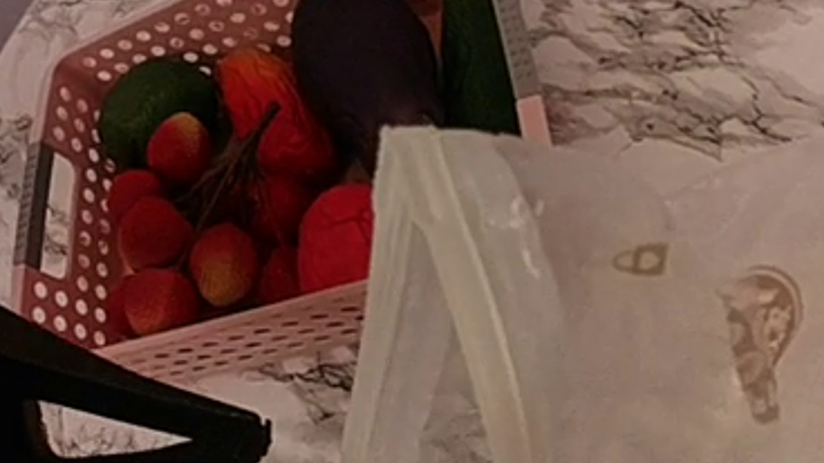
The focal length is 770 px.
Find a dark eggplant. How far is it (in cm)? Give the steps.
Position in the image: (366, 61)
Edge pixels: (310, 102), (425, 24)
Apparent size = √((425 - 310)² + (102 - 24)²) = 139 px
Real size ≈ 7.1 cm
Distance = focal length × real size / apparent size = 770 × 7.1 / 139 = 39.3 cm
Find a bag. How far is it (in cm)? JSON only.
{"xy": [769, 390], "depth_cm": 29.0}
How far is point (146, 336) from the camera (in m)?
0.34
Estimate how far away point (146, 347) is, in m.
0.32
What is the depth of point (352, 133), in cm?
36.6
